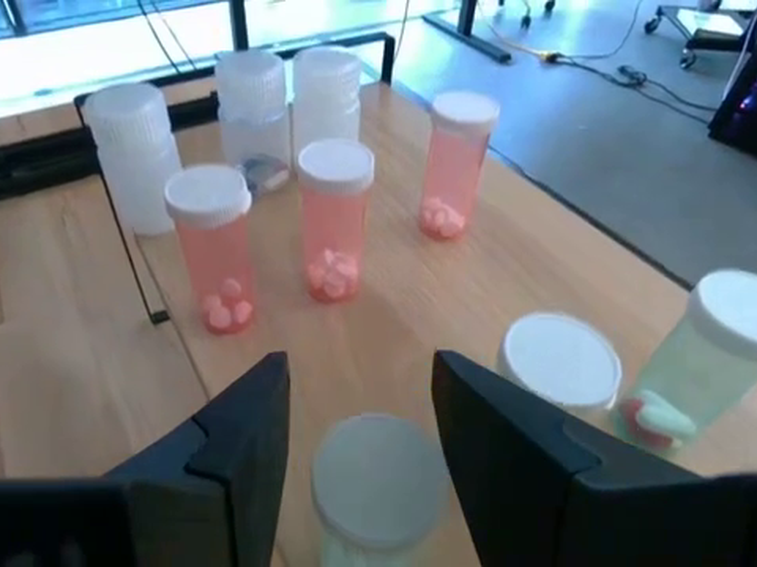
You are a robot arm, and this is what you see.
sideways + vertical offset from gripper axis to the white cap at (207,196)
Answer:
Left 47 mm, then up 25 mm.
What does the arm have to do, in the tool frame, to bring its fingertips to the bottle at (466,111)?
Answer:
Right 46 mm, then up 49 mm, then forward 116 mm.
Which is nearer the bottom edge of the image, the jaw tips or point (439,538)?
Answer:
Point (439,538).
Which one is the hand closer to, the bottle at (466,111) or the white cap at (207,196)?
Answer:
The white cap.
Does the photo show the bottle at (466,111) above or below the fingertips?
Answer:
Above.
